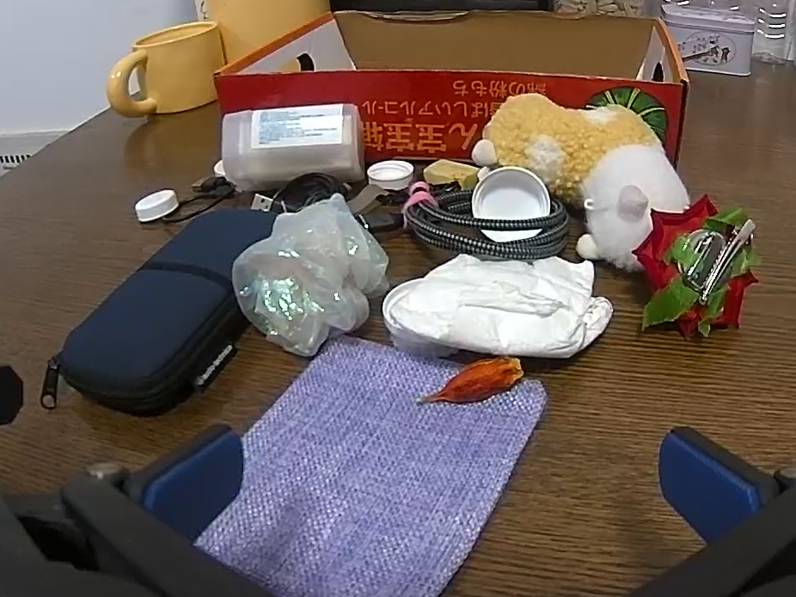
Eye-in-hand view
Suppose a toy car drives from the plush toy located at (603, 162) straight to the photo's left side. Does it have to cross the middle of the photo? Yes.
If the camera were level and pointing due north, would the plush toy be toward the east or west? East.
